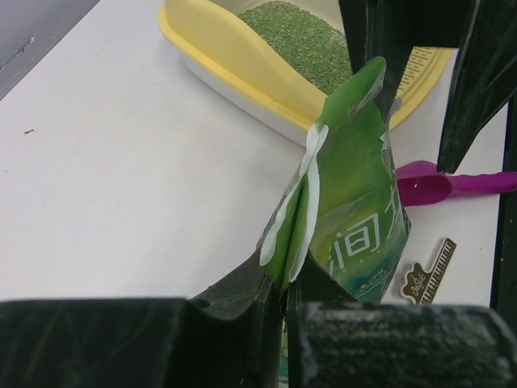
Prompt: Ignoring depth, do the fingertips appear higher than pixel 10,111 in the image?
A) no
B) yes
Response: A) no

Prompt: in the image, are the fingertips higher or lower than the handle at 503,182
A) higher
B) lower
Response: B) lower

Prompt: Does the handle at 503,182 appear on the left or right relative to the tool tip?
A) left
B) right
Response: B) right

